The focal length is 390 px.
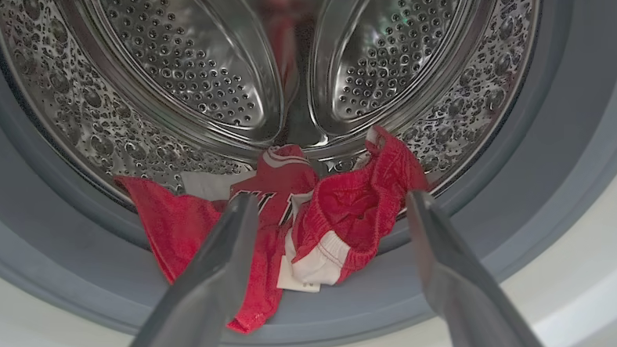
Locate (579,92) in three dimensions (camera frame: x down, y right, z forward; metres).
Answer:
(-0.035, 0.120, 0.161)

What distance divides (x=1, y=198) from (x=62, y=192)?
0.159 ft

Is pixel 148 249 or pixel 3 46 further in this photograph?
pixel 148 249

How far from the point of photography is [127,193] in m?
0.275

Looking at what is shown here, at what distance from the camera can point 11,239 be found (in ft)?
0.596

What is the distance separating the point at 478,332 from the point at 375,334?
19.4 cm

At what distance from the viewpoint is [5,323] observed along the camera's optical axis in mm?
216

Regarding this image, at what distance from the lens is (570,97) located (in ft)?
0.546

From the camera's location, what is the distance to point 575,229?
0.203 metres

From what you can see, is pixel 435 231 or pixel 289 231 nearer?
pixel 435 231

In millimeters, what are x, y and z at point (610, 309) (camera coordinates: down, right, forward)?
(83, 184, 229)

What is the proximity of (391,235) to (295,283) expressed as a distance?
0.076 meters

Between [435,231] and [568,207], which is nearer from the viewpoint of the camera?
[435,231]

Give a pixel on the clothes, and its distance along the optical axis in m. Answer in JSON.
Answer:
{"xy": [182, 230], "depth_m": 0.273}

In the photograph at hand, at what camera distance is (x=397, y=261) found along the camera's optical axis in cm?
26.2

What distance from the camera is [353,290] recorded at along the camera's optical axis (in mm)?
256

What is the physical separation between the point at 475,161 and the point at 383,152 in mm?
82

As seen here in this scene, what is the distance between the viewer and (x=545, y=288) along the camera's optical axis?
23.5cm
